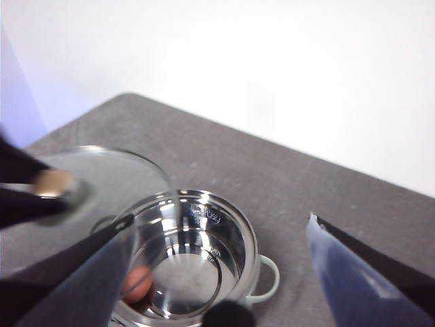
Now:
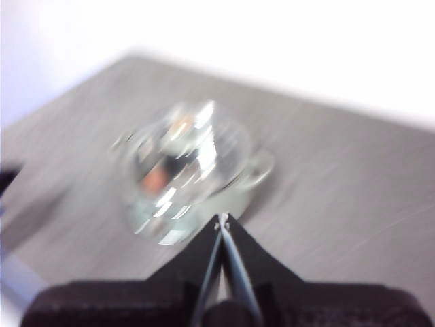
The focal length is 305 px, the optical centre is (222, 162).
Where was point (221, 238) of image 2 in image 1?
on the gripper
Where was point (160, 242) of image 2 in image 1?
out of view
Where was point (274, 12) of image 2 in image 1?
[279, 75]
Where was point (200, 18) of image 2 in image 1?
[198, 73]
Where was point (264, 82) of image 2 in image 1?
[264, 144]
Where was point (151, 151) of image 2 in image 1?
hidden
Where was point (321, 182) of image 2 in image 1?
hidden
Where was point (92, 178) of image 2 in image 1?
hidden
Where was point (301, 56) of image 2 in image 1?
[306, 122]
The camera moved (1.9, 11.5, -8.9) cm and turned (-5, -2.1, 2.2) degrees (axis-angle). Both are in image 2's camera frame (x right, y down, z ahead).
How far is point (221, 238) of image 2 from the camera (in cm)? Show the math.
In image 1: it moves with the camera, so can't triangulate
Estimated depth ≈ 11.0 cm
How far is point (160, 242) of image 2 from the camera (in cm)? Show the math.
In image 1: out of view, so can't triangulate
Estimated depth ≈ 57.6 cm
